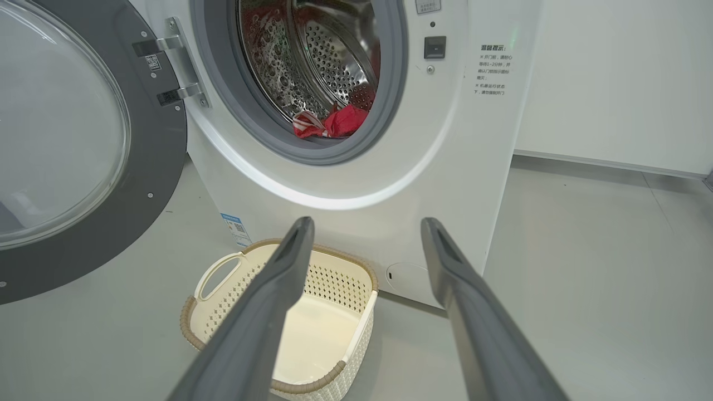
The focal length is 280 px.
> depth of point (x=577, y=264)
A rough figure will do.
62 centimetres
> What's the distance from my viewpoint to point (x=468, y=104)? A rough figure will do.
30 centimetres
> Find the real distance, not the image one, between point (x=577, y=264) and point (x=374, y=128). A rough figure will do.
59 centimetres
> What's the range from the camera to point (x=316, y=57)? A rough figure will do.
73 centimetres
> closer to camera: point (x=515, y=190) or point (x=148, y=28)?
Point (x=148, y=28)
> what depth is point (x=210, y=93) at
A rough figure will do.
46 centimetres
